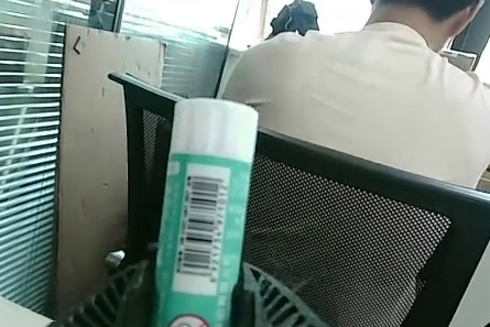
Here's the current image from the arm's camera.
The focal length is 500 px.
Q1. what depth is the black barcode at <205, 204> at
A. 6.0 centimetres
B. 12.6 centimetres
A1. B.

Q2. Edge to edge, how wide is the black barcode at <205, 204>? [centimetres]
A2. 1.0 centimetres

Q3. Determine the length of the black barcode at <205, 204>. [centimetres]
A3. 2.5 centimetres

